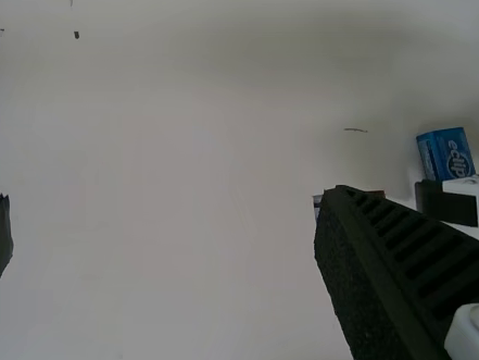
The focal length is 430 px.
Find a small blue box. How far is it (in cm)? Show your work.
Location: (444, 150)
Opposite edges: (422, 160), (470, 149)
Size in pixels = √((470 − 422)² + (160 − 149)²) = 49 px
True size ≈ 4.1 cm
Depth = focal length × true size / size in pixels = 430 × 4.1 / 49 = 36.0 cm
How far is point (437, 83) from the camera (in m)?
0.409
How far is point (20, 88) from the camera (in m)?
0.333
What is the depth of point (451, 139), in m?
0.374
